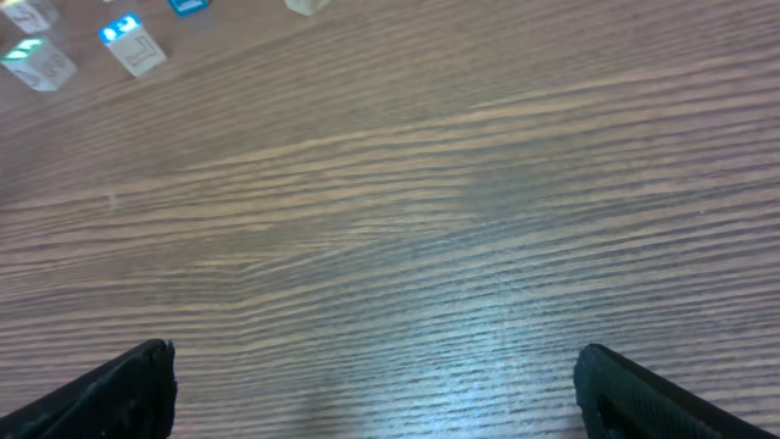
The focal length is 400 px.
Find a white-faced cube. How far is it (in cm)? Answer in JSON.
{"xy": [126, 37], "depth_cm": 28.9}
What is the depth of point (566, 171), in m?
0.172
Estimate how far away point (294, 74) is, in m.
0.261
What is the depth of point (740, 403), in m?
0.116
